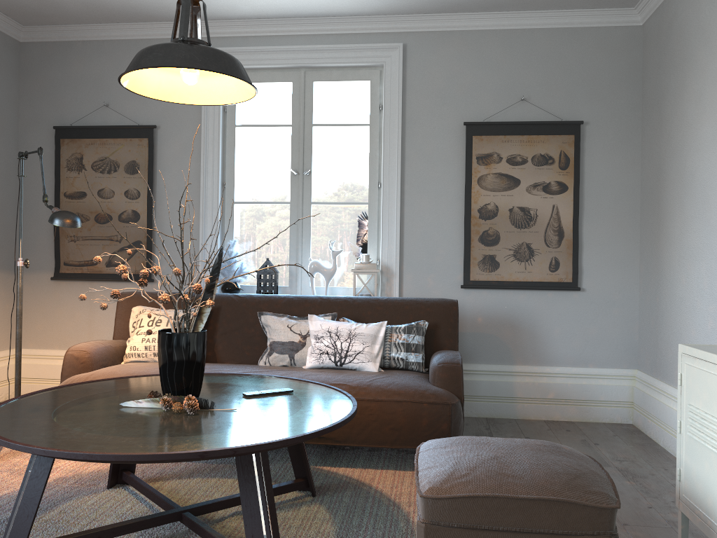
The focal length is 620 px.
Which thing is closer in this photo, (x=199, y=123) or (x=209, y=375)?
(x=209, y=375)

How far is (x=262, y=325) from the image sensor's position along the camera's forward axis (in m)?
3.63

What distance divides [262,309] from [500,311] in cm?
163

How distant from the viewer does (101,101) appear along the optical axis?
4.58 metres

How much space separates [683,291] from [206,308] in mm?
2603

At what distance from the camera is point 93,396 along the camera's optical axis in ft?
7.88

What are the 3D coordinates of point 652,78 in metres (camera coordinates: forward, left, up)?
(3.96, -1.87, 1.19)

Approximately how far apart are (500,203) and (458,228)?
330mm

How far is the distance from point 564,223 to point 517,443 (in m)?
2.47

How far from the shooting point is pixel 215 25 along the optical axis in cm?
443

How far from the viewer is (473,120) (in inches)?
168

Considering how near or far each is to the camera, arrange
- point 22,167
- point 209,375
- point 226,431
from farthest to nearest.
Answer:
point 22,167 > point 209,375 > point 226,431

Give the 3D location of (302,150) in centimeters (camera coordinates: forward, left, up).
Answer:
(444, 40, 81)

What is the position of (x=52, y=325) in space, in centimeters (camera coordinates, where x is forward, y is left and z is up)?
(462, 227, -45)

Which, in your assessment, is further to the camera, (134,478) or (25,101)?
(25,101)

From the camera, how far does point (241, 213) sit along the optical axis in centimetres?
450

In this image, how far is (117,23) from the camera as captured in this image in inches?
176

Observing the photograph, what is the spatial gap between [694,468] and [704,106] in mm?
1998

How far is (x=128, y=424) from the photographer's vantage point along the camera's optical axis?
2001 millimetres

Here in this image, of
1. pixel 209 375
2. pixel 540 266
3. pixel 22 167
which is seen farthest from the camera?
pixel 540 266

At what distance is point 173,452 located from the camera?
1.70 m

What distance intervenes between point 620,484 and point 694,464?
99 cm

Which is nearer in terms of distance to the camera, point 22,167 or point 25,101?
point 22,167
